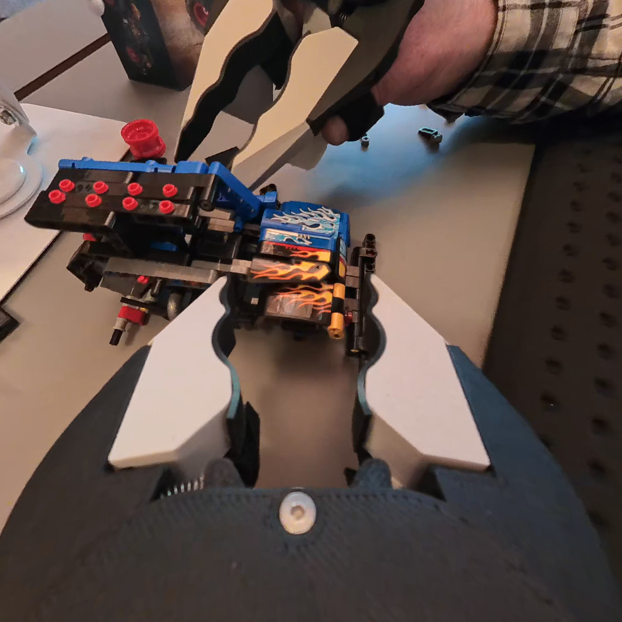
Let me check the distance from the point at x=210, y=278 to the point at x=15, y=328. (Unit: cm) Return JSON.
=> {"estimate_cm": 16.2}
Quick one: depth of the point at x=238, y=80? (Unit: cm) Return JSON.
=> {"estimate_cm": 16.5}
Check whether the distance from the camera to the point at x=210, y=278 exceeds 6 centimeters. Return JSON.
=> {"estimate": true}
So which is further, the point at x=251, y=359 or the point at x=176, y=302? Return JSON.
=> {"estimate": "point at x=251, y=359"}
